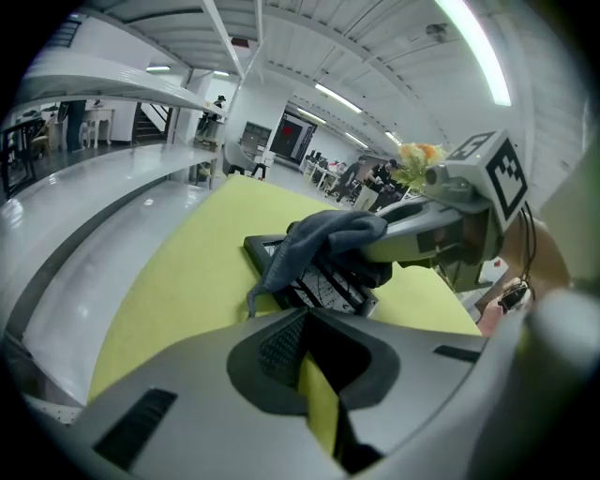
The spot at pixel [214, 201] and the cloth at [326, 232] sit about 21.8 cm from each other.
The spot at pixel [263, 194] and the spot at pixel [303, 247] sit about 27.4 cm from each other.
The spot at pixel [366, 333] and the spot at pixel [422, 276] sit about 45.8 cm from each other.
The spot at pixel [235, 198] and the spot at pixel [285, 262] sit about 21.9 cm from each other.
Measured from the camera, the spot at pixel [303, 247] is 12.3 cm away.
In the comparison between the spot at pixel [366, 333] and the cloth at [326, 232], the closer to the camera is the spot at pixel [366, 333].
